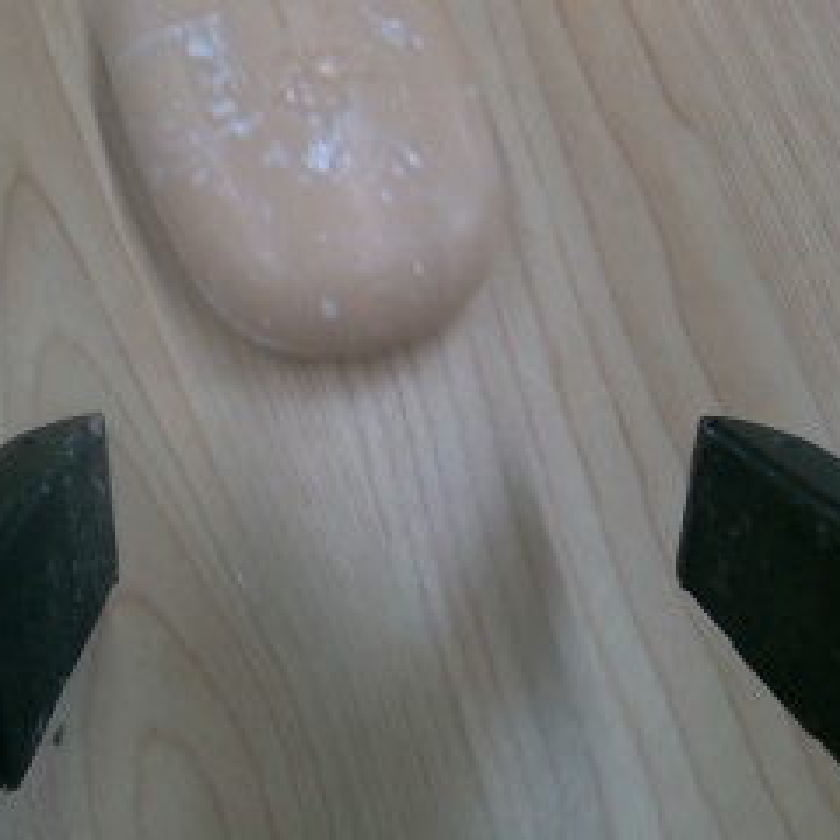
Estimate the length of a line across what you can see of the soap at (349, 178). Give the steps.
Physical span ≈ 5.7 cm
Edges: (141, 178), (502, 178)
Span in the image = 502 - 141 = 361 px
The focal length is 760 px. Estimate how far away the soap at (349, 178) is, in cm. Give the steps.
Depth = focal length · physical span / span in the image = 760 · 5.7 / 361 = 12.0 cm
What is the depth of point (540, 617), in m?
0.128
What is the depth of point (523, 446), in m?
0.134
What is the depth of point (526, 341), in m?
0.139
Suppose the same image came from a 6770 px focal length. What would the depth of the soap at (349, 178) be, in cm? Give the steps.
Depth = focal length · physical span / span in the image = 6770 · 5.7 / 361 = 106.9 cm
